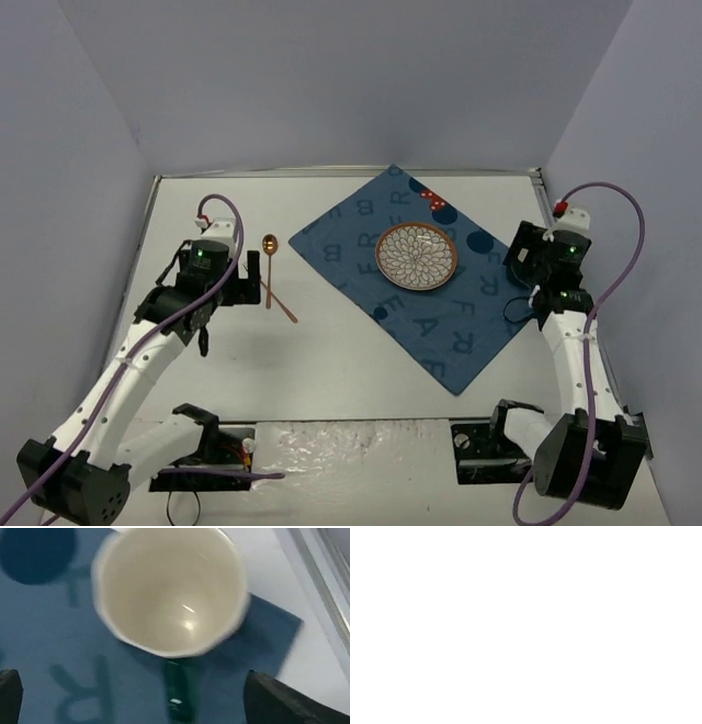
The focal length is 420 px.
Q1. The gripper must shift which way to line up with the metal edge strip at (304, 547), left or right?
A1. Right.

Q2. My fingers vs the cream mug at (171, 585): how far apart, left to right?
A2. Right by 2.5 cm.

